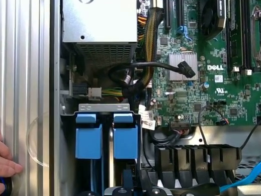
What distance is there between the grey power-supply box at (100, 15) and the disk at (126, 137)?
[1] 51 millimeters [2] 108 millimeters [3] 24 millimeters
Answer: [2]
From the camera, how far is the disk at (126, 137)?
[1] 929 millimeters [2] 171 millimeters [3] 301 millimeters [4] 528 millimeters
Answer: [2]
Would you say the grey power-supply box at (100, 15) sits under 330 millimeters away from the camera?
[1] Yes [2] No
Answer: [1]
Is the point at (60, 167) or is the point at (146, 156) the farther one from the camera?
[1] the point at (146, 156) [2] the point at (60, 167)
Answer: [1]
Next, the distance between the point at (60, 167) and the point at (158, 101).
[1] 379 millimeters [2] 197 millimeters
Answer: [2]
